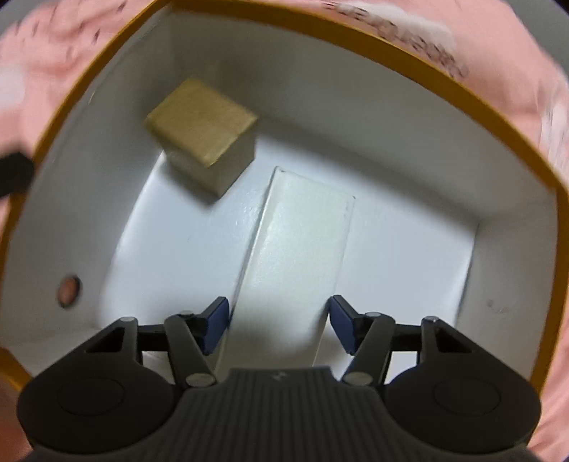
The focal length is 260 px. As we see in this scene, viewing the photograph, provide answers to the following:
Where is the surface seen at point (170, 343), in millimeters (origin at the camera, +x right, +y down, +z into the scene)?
(-34, 34, 71)

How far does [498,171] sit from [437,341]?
0.130 m

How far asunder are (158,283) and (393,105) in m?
0.181

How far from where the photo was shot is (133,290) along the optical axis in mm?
159

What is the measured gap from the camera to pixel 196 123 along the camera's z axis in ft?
0.429

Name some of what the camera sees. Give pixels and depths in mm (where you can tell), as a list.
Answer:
- white packet (299,241)
- orange box (428,74): 101 mm

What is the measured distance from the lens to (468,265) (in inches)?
7.78

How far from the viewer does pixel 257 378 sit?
0.056 metres

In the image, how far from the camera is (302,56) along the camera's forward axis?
121 mm

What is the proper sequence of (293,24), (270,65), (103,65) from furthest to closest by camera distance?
(270,65) → (293,24) → (103,65)

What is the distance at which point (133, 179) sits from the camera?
15.1cm

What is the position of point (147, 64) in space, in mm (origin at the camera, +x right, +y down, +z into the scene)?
(-71, -88, 108)

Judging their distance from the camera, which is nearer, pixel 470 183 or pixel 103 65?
pixel 103 65

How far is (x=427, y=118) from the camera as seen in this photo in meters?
0.128

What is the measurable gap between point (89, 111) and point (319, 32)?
4.37 inches

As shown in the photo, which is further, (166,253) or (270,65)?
(166,253)

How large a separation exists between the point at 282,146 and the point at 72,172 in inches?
5.46

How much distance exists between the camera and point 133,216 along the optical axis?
16.6cm
